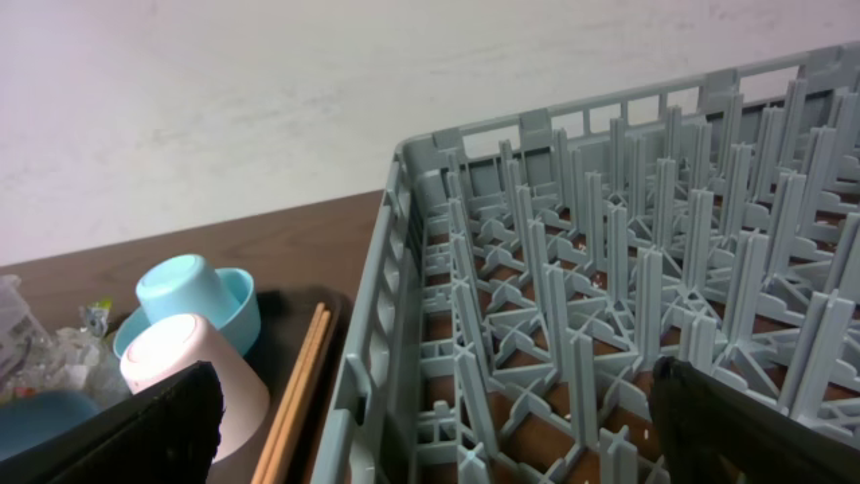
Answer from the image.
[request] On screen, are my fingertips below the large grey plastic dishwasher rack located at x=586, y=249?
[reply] Yes.
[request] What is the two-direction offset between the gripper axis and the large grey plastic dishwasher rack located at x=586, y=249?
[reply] 13.8 cm to the right, 9.3 cm down.
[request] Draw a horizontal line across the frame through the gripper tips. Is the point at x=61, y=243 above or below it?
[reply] Above.
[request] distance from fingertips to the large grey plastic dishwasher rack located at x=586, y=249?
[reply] Around 31.7 cm.
